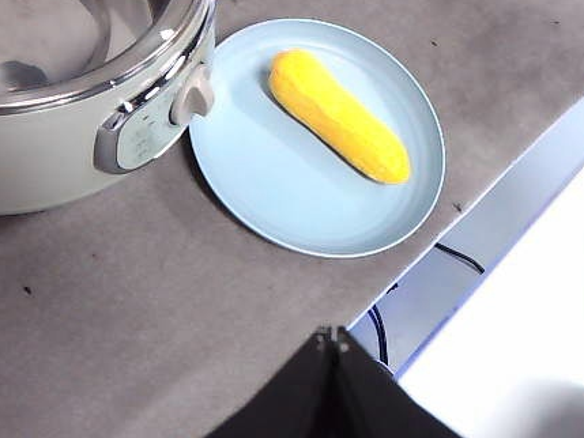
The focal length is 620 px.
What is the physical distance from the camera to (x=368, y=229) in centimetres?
44.7

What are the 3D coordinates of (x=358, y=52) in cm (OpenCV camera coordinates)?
(5.4, -13.5, 49.9)

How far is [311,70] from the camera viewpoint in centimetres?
45.7

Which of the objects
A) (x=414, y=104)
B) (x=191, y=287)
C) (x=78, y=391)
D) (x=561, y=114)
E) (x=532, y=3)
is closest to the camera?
(x=78, y=391)

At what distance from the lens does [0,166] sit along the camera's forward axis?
319mm

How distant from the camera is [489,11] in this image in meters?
0.58

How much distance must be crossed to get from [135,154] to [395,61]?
0.769ft

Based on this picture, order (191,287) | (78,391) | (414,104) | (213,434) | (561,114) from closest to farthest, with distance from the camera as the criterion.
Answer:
(213,434) → (78,391) → (191,287) → (414,104) → (561,114)

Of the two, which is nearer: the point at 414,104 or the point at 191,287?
the point at 191,287

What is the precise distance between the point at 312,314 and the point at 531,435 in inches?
7.08

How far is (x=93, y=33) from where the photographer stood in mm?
434

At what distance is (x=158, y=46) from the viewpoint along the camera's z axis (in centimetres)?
31.9

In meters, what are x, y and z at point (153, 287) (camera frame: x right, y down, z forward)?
(-0.088, 0.044, 0.402)

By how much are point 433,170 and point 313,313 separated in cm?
14.7

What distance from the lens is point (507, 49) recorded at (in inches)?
22.19

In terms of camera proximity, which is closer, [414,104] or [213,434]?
[213,434]

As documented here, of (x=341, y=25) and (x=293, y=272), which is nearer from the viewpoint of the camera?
(x=293, y=272)

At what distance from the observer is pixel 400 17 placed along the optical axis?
21.46 inches

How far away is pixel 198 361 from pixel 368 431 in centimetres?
32.1

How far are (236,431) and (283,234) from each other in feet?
1.13

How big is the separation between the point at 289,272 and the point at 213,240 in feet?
0.19

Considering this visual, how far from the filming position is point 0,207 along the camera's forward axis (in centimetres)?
36.1

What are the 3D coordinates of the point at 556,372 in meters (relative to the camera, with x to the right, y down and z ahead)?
(0.198, 0.115, 0.453)
